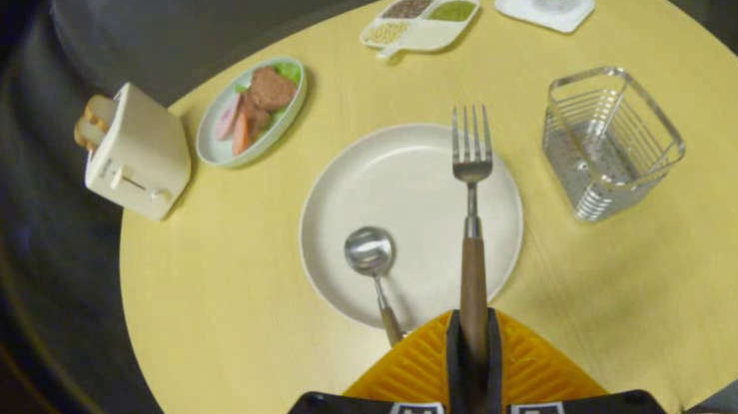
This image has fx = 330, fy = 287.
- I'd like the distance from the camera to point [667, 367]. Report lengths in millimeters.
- 153 mm.
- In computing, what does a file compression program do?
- It encodes files so that they take up less storage space.
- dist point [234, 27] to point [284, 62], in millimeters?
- 354 mm.
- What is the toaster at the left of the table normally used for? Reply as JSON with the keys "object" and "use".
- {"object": "toaster", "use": "browning slices of bread with heat"}
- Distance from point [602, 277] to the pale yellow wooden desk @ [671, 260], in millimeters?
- 71 mm.
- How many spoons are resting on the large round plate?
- There is one spoon resting on the plate.
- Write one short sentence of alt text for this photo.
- A gripper holds a fork above a plate on a pale yellow table set with food and kitchen items.
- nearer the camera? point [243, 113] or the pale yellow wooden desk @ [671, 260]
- The pale yellow wooden desk @ [671, 260].
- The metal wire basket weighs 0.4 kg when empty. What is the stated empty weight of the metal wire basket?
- The wire basket is stated to weigh 0.4 kg when empty.
